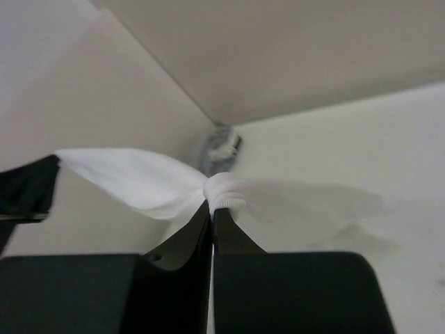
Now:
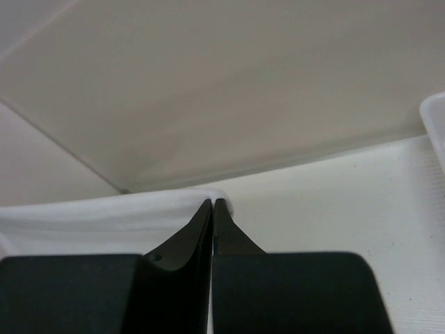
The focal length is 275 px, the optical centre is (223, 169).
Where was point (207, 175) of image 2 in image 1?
[299, 103]
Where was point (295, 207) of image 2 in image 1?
[395, 129]
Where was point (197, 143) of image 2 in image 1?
[291, 64]
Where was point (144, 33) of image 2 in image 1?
out of view
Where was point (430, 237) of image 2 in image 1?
out of view
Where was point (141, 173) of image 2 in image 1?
[234, 101]
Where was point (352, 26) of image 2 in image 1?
out of view
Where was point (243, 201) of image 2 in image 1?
[334, 126]
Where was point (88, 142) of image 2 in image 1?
[190, 67]
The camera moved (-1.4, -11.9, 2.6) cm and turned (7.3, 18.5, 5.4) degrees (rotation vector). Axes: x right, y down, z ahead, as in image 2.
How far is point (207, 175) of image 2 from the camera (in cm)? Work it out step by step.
Same point in image 1: (299, 103)
Lens distortion: small
With the camera's turn undone = (299, 103) rotated by (-7.3, -18.5, -5.4) degrees = (203, 138)
Parallax in y = 138 - 175 = -37 px
Pixels from centre = 138 - 169 = -31 px
Depth = (focal length · move down - pixels from centre · move ahead) / parallax = (275 · (-11.9) - (-31) · 2.6) / (-37) = (-3272.5 - (-80.6)) / (-37) = -3191.9 / (-37) = 86.3 cm
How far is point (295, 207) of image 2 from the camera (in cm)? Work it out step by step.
Same point in image 1: (395, 129)
Lens distortion: small
With the camera's turn undone = (395, 129) rotated by (-7.3, -18.5, -5.4) degrees = (286, 157)
Parallax in y = 157 - 207 = -50 px
Pixels from centre = 157 - 169 = -12 px
Depth = (focal length · move down - pixels from centre · move ahead) / parallax = (275 · (-11.9) - (-12) · 2.6) / (-50) = (-3272.5 - (-31.2)) / (-50) = -3241.3 / (-50) = 64.8 cm
